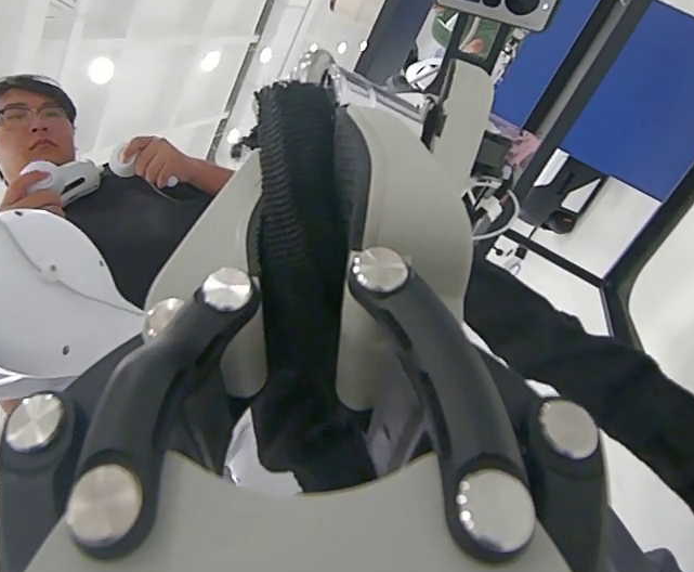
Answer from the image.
- Along the viewing direction, how far away is point (291,104)? Roughly is fine.
- 10 cm
- Any idea how far point (41,545) is from point (79,394)? Roughly is fine.
- 2 cm
- What's the camera depth reading for point (668,36)? Roughly is fine.
- 183 cm
